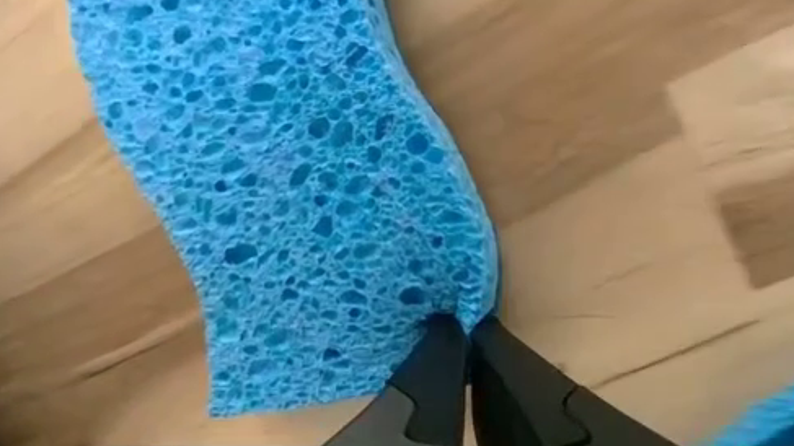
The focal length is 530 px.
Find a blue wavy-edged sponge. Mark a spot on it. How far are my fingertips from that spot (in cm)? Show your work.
Where the fingertips would meet: pixel (473, 344), depth ≈ 11.0 cm
Blue wavy-edged sponge: pixel (277, 132), depth ≈ 10.4 cm
Ahead = object depth - fingertip depth = 10.4 - 11.0 = -0.6 cm
Right of the fingertips ≈ -3.9 cm
Down from the fingertips ≈ -4.3 cm
Distance = sqrt(ahead^2 + right^2 + down^2) = sqrt((-0.6)^2 + (-3.9)^2 + (-4.3)^2) = 5.8 cm
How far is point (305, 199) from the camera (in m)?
0.106
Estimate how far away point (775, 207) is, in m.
0.101
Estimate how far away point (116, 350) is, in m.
0.141
